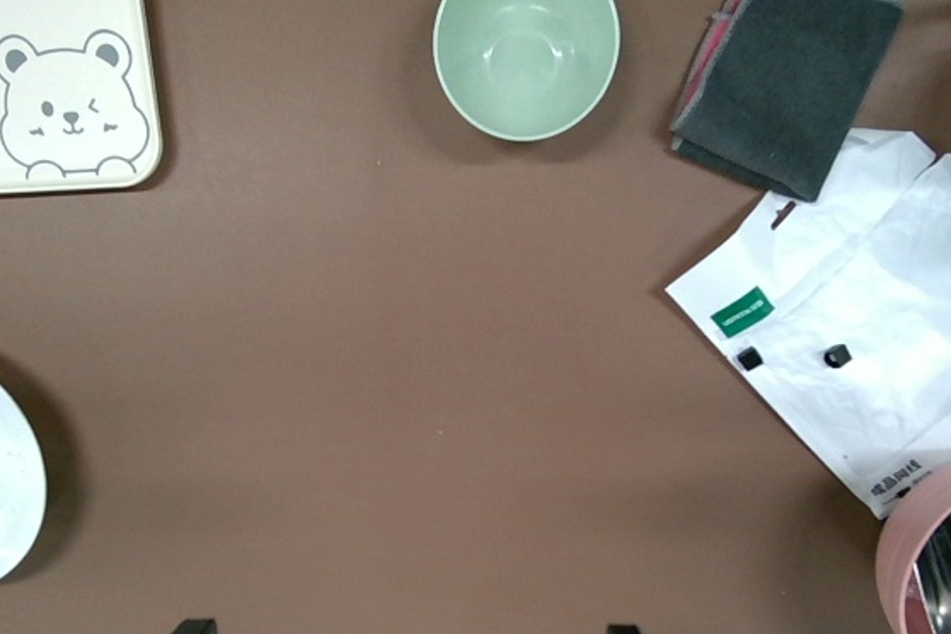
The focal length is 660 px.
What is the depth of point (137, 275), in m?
0.52
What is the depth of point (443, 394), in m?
0.53
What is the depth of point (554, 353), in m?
0.52
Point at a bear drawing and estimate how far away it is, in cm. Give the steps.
Location: (72, 116)
Endpoints: (3, 108), (134, 101)
Size in pixels = sqrt((134 - 3)^2 + (108 - 101)^2) = 131 px
Actual size ≈ 10.2 cm
Depth = focal length * actual size / size in pixels = 660 * 10.2 / 131 = 51.4 cm
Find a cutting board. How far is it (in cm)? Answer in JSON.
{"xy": [34, 99], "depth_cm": 49.2}
